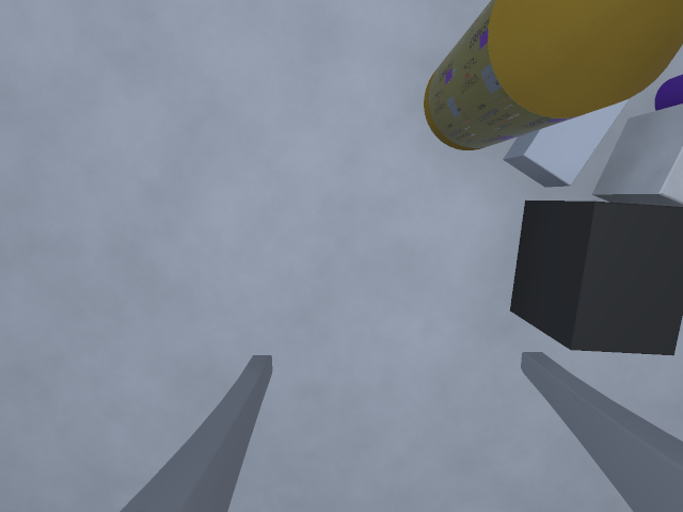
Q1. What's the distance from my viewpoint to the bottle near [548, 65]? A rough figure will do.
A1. Along the camera's viewing axis, the bottle near [548, 65] is 14cm out.

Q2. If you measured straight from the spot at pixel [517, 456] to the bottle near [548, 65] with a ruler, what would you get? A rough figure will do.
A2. Between the spot at pixel [517, 456] and the bottle near [548, 65], the distance is 31cm.

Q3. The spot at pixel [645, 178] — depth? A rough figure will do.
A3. Seen from the camera, the spot at pixel [645, 178] lies at a depth of 24cm.

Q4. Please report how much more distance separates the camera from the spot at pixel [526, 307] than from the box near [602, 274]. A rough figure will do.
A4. Along the depth axis, the spot at pixel [526, 307] lies beyond the box near [602, 274] by 6cm.

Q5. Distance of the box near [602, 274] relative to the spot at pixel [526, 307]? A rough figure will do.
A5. Between the spot at pixel [526, 307] and the box near [602, 274], the distance is 7cm.

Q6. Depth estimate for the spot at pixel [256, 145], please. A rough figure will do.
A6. Relative to the camera, the spot at pixel [256, 145] sits at a depth of 27cm.

